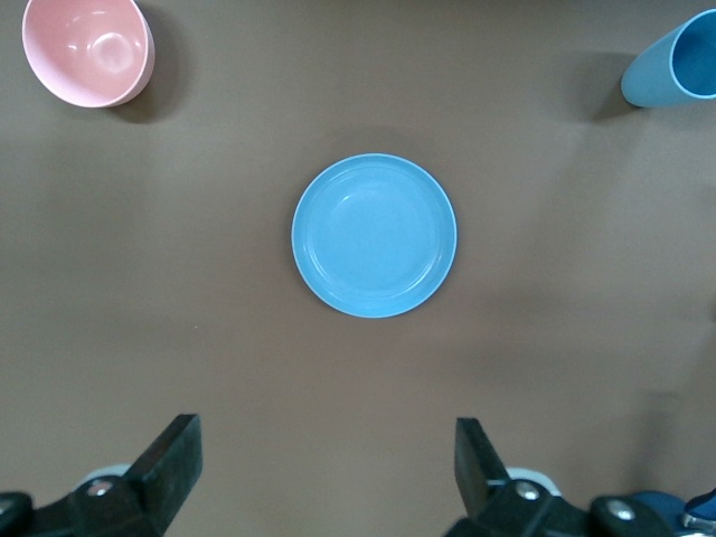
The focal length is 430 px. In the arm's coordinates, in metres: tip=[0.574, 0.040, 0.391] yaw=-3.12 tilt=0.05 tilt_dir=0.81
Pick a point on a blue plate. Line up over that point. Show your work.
Blue plate: at (374, 234)
Spot straight below the gripper: (360, 271)
Gap right in the image ≈ 0.018 m
Gap up in the image ≈ 0.046 m
Image right, in the arm's axes = (cos(yaw), sin(yaw)) = (cos(-3.12), sin(-3.12)) = (-1.000, -0.022)
Image up, in the arm's axes = (-sin(yaw), cos(yaw)) = (0.022, -1.000)
Move = gap right × image right + gap up × image up = 0.018 × (-1.000, -0.022) + 0.046 × (0.022, -1.000) = (-0.017, -0.046) m
Target = tip + move = (0.574, 0.040) + (-0.017, -0.046) = (0.557, -0.006) m
Length of the move = √((-0.017)² + (-0.046)²) = 0.049 m
Lined up already (within 0.02 m)? 0.049 ≥ 0.02, so no
